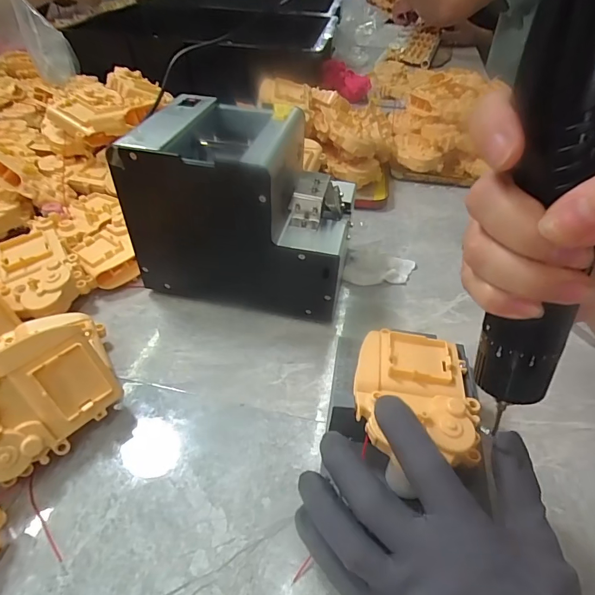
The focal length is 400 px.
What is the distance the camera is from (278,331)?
1.194ft

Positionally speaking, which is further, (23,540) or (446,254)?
(446,254)

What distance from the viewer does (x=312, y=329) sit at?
0.366 metres

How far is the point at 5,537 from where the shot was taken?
9.34 inches

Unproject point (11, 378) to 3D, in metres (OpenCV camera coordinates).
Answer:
(-0.176, 0.050, 0.248)

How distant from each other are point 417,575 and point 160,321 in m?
0.278

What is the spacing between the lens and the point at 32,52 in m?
0.721

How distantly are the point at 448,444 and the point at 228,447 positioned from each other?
0.484 ft

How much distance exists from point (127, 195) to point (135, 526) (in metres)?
0.236

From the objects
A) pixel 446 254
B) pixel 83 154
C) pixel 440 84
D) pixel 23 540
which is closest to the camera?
pixel 23 540

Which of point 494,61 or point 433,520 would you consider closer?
point 433,520

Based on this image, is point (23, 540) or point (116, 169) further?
point (116, 169)

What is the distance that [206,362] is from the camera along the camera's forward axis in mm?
336

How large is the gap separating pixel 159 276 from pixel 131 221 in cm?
5.9

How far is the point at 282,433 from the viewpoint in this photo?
0.959ft

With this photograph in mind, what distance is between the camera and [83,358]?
0.269 m

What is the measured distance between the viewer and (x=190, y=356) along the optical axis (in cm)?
34.0

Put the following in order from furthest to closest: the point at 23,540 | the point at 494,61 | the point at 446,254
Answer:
the point at 494,61 > the point at 446,254 > the point at 23,540

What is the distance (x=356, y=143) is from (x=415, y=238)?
0.457 feet

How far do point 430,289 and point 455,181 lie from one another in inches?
9.41

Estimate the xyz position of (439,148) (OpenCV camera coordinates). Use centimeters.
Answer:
(19.8, -20.8, 56.2)

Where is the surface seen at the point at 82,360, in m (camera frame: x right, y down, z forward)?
(-0.144, 0.042, 0.269)

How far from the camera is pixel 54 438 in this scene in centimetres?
25.8
